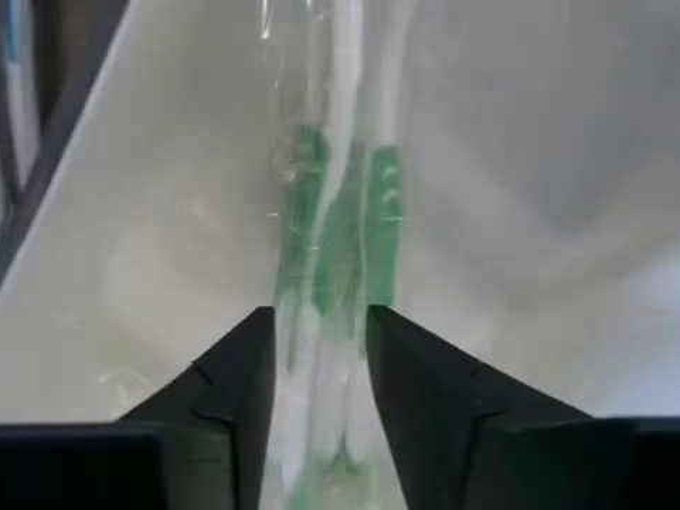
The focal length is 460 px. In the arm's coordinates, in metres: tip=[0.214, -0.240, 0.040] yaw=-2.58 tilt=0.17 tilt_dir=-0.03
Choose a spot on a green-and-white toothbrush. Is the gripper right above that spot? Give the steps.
Green-and-white toothbrush: pixel (329, 269)
Where the gripper would land: (337, 278)
Offset right in the picture ≈ -0.002 m
Offset up in the picture ≈ 0.002 m
Picture right, in the arm's axes = (cos(yaw), sin(yaw)) = (cos(-2.58), sin(-2.58)) = (-0.846, -0.533)
Picture up, in the arm's axes = (-sin(yaw), cos(yaw)) = (0.533, -0.846)
Move = offset right * picture right + offset up * picture up = -0.002 * (-0.846, -0.533) + 0.002 * (0.533, -0.846) = (0.003, -0.001) m
New position = tip + move = (0.214, -0.240) + (0.003, -0.001) = (0.217, -0.241) m
Distance to move = sqrt(0.003^2 + (-0.001)^2) = 0.003 m
Lined up (within 0.02 m)? 0.003 < 0.02, so yes
